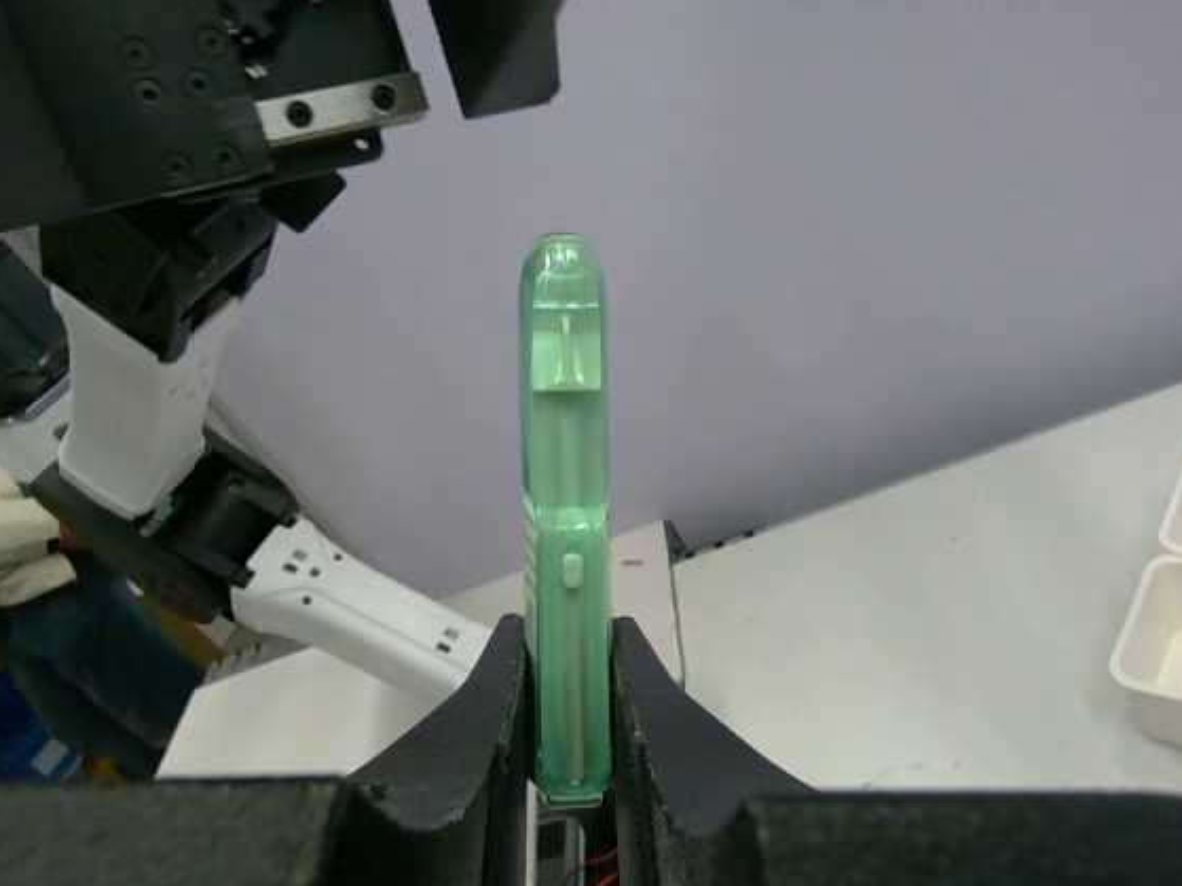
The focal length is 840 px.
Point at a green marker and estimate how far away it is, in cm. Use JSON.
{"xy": [563, 375], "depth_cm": 11.1}
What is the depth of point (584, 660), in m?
0.116
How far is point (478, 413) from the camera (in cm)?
72.0
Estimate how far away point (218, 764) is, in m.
0.853
